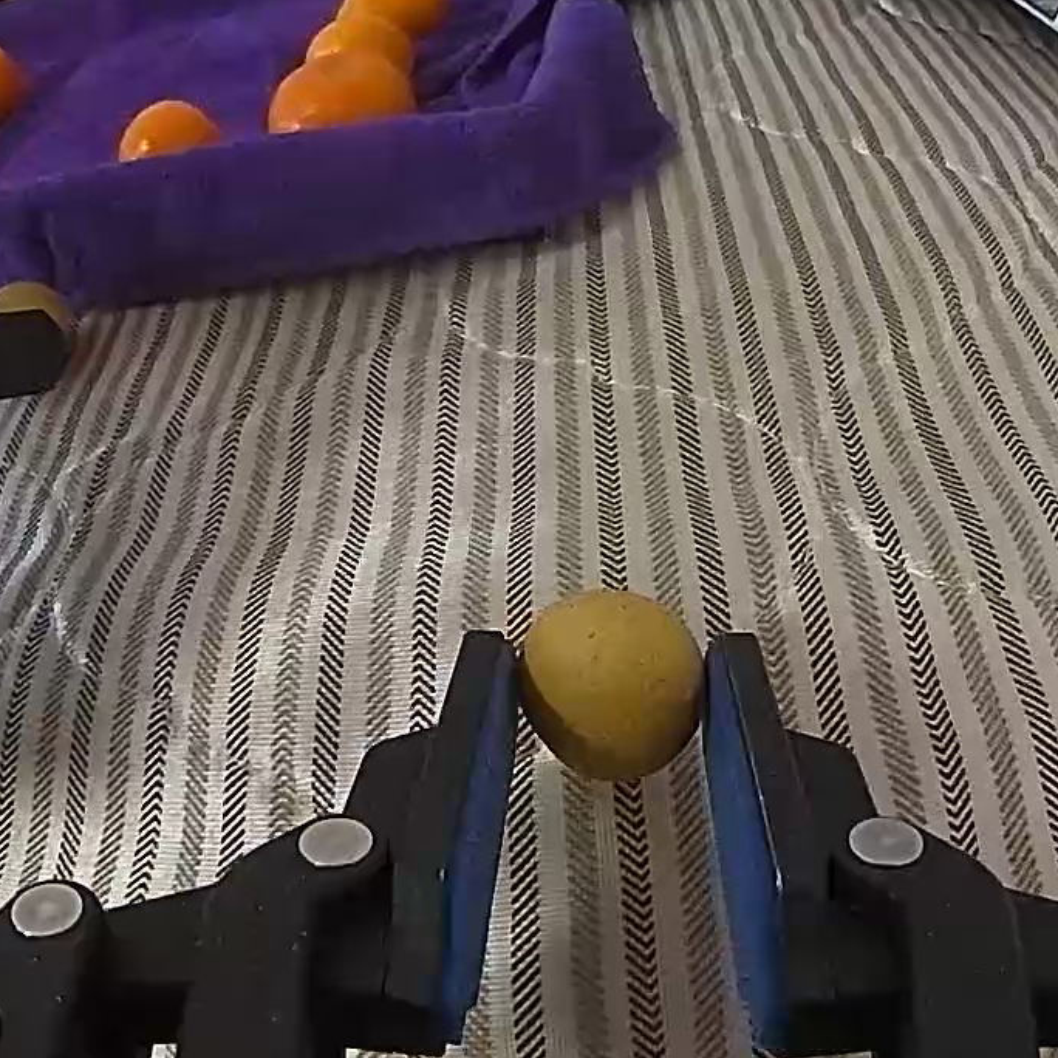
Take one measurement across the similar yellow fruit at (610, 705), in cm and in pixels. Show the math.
True size: about 2.4 cm
Edge pixels: (610, 590), (610, 780)
Size in pixels = 780 - 590 = 190 px
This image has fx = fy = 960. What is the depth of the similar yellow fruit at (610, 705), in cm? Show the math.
Depth = focal length * true size / size in pixels = 960 * 2.4 / 190 = 12.1 cm
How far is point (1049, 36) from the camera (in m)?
0.301
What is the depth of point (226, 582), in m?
0.165
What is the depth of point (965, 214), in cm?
22.3
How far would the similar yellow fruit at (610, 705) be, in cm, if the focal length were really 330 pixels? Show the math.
Depth = focal length * true size / size in pixels = 330 * 2.4 / 190 = 4.2 cm
